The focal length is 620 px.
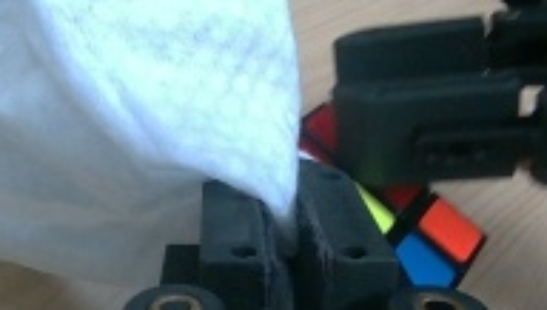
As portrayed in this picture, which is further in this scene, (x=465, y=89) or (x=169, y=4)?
(x=465, y=89)

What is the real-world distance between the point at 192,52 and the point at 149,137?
12mm

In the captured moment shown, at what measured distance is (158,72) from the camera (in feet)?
0.24

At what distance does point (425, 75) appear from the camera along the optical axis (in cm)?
17.6

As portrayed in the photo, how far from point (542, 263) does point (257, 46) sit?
21.7 centimetres

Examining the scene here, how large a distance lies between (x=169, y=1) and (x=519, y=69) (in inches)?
5.28

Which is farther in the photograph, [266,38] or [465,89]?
[465,89]

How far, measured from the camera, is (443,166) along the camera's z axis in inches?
5.73

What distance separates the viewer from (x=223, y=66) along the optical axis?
0.08 m

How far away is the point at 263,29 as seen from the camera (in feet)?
0.27

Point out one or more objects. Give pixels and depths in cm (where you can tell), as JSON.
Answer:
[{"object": "cube", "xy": [428, 234], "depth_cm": 15.5}, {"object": "white tissue", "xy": [95, 118]}]

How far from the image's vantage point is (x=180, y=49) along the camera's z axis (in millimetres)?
76

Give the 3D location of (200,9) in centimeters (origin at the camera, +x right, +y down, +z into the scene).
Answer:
(-0.9, -1.8, 7.7)

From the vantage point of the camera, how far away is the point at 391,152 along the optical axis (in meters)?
0.14

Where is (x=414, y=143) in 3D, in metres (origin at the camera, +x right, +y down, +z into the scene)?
(0.031, -0.002, 0.143)

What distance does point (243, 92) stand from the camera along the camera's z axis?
0.263ft

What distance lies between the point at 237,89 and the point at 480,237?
0.342 feet
